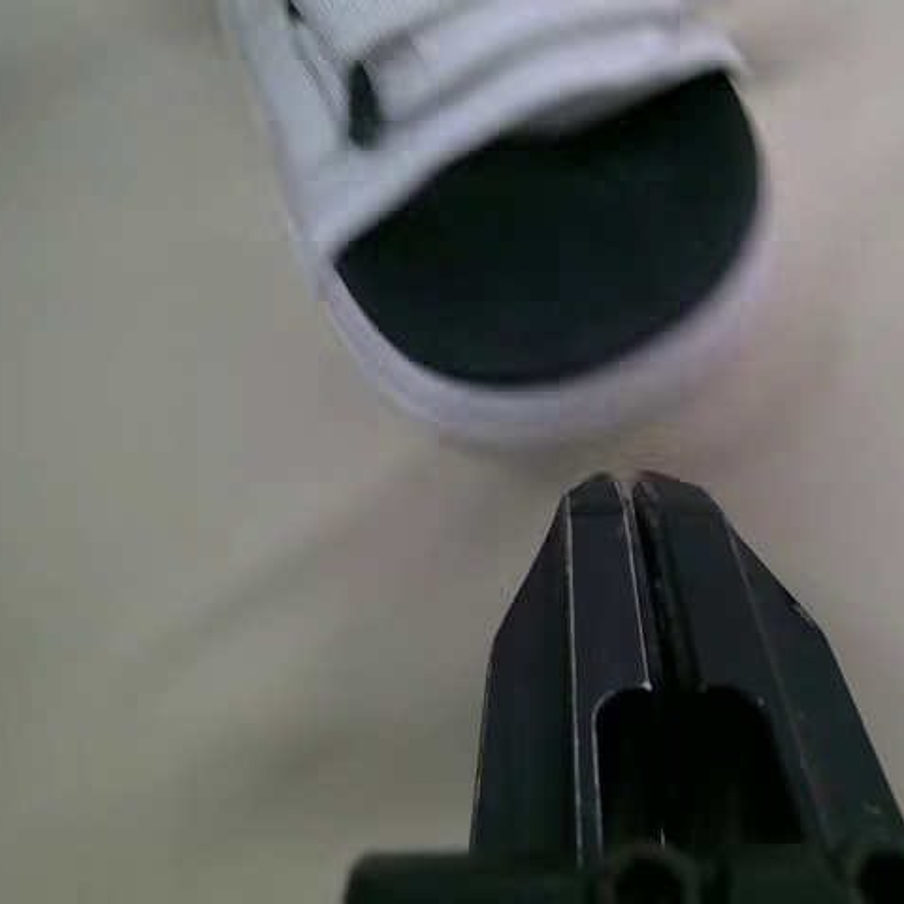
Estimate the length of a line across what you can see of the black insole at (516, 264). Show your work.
Real span ≈ 6.9 cm
Edge pixels: (372, 319), (760, 174)
Span in pixels = √((760 − 372)² + (319 − 174)²) = 414 px
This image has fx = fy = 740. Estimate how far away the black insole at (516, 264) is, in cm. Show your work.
Depth = focal length × real span ÷ span in pixels = 740 × 6.9 ÷ 414 = 12.3 cm
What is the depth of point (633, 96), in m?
0.13
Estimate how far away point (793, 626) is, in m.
0.07
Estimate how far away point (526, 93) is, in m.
0.12
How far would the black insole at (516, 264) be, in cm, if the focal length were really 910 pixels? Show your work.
Depth = focal length × real span ÷ span in pixels = 910 × 6.9 ÷ 414 = 15.2 cm
